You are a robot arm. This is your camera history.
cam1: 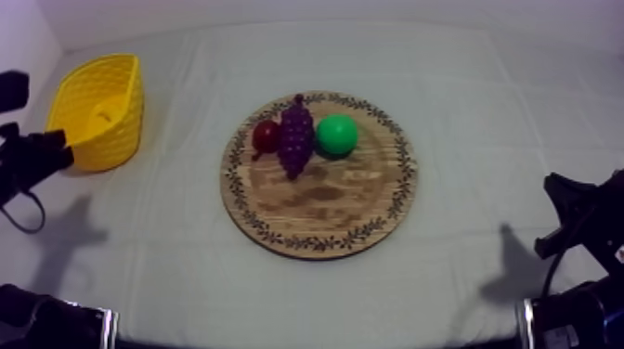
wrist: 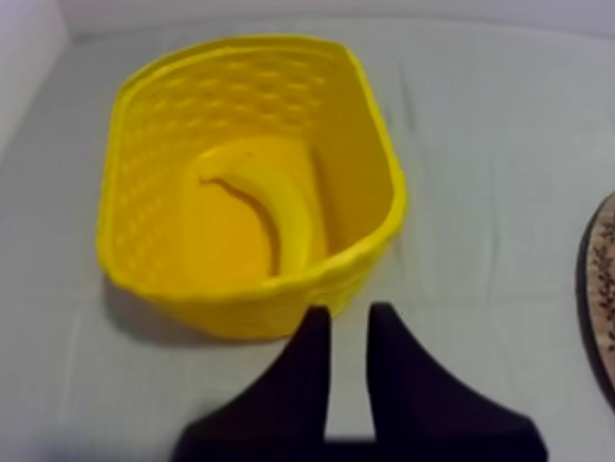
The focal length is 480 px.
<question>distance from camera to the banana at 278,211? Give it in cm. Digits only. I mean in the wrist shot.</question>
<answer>39.6</answer>
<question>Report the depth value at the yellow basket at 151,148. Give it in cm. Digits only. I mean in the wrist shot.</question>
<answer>37.7</answer>
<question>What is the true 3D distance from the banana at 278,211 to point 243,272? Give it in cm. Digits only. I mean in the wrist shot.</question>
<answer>5.8</answer>
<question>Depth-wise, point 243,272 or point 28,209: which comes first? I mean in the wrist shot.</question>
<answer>point 243,272</answer>
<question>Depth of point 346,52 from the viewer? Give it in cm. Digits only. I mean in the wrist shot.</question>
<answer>35.0</answer>
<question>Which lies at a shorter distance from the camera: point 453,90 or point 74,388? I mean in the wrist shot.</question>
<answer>point 74,388</answer>
